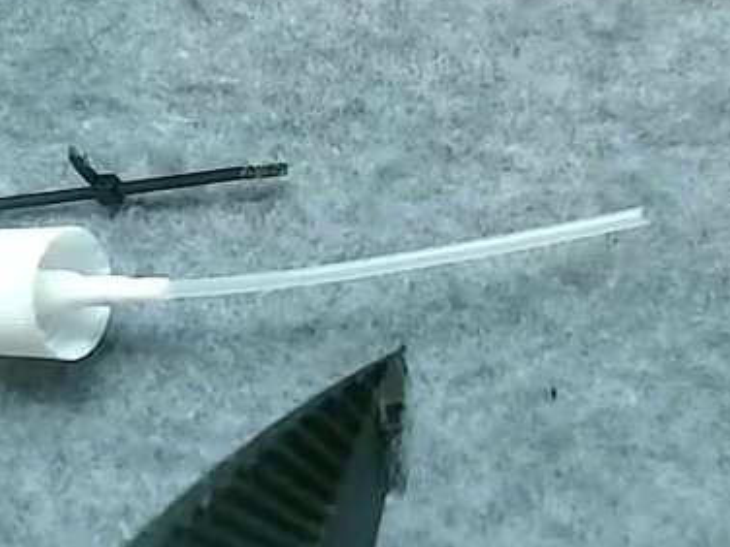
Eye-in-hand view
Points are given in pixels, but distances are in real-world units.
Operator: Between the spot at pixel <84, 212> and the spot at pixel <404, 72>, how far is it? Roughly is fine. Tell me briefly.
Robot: Best guess: 7 centimeters.
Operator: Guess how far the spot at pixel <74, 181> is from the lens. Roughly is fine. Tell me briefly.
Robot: 17 centimeters, roughly.
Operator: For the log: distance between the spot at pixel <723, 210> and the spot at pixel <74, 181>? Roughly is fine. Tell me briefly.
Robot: ~12 centimeters
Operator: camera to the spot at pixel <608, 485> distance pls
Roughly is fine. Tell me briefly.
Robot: About 14 centimeters from the camera.
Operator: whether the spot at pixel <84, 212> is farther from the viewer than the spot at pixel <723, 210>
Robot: yep
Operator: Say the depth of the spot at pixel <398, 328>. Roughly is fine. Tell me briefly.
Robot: Maybe 15 centimeters.
